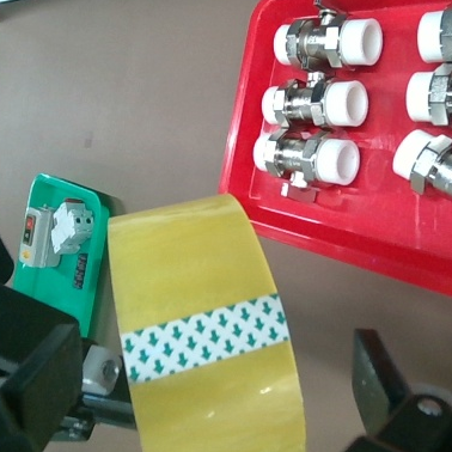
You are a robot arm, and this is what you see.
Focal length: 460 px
Would a rightward motion of the gripper carry it toward the plain red tray seen at x=373, y=225?
Options: Yes | No
=> Yes
In camera depth, does carrying the plain red tray seen at x=373, y=225 to the tape take it farther from the lens or closer to the lens?
Options: farther | closer
=> closer
To get to the tape, does the plain red tray seen at x=373, y=225 need to travel up or down in the frame?
Options: up | down
=> down
in the image, relative to the plain red tray seen at x=373, y=225, is the tape left or right?
Options: left | right
=> left
